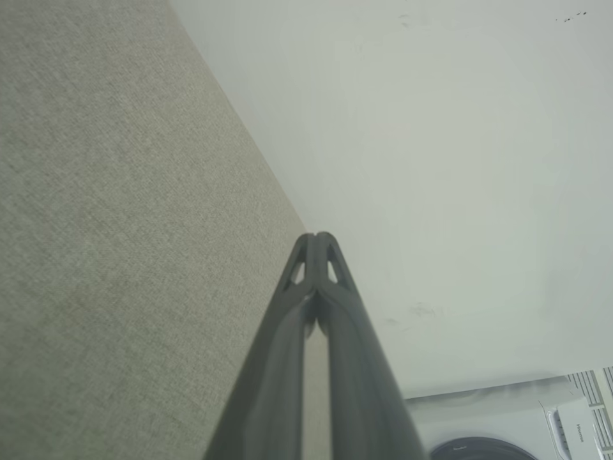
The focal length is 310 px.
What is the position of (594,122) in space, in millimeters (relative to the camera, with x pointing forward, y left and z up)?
(521, -535, 200)

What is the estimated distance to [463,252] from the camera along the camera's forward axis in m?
0.73

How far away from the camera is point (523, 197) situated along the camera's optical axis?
0.63 meters

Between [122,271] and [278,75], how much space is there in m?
0.47

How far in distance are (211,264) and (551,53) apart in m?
0.62

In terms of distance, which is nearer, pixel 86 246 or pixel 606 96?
pixel 86 246

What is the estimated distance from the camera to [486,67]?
49.5 cm

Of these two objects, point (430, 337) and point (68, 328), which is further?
point (430, 337)

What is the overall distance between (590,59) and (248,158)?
0.59 metres

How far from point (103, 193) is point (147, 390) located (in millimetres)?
109

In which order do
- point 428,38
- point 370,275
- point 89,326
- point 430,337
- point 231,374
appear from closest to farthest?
point 89,326
point 231,374
point 428,38
point 370,275
point 430,337

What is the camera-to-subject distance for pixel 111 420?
152 millimetres

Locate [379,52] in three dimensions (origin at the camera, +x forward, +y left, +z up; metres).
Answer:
(0.502, -0.122, 0.297)

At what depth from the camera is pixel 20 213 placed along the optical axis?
140 millimetres

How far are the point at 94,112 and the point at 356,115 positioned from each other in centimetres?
46.2

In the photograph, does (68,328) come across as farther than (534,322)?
No

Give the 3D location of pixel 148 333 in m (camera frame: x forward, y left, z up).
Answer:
(0.180, 0.088, -0.057)

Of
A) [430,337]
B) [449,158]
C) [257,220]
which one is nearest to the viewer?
[257,220]

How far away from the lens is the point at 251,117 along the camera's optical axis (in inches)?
23.32

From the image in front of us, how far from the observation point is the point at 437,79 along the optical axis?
515 mm

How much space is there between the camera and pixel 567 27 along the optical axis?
44.4cm

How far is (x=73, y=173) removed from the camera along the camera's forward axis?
0.545ft

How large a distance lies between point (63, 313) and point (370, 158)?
556 mm
